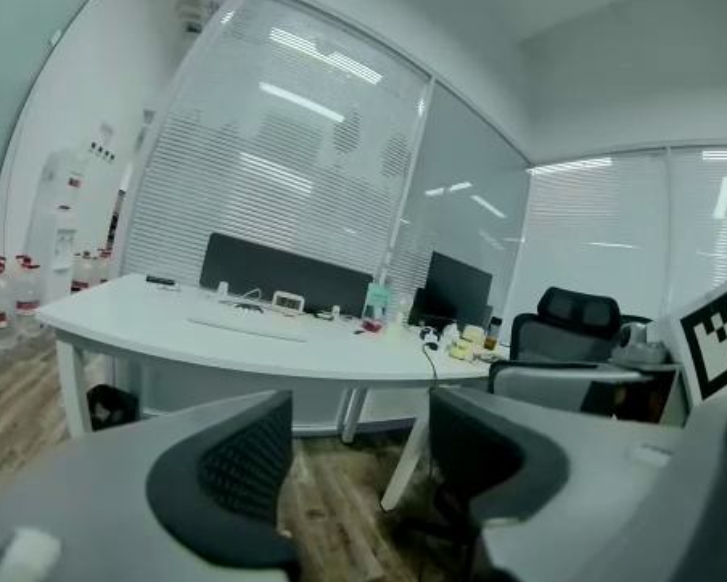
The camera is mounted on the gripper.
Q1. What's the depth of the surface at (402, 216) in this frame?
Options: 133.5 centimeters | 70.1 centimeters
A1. 133.5 centimeters

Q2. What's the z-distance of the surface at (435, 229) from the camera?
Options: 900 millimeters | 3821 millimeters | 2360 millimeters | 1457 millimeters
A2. 1457 millimeters

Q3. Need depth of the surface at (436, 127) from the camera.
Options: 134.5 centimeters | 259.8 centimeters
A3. 134.5 centimeters

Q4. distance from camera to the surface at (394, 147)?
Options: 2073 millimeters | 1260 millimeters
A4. 1260 millimeters

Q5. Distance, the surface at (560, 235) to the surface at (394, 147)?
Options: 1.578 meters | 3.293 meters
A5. 1.578 meters

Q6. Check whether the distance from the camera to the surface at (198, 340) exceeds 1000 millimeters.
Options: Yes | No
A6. No

